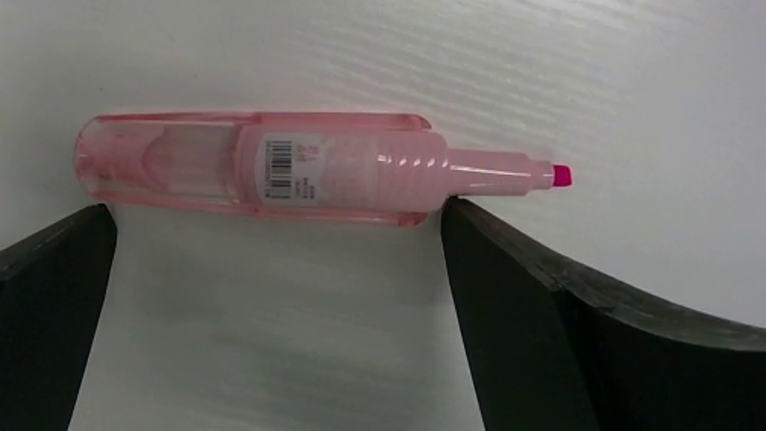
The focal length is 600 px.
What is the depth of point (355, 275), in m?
0.15
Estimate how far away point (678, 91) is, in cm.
14.2
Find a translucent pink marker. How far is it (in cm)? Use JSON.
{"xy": [387, 169], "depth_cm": 12.7}
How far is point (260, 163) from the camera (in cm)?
12.8
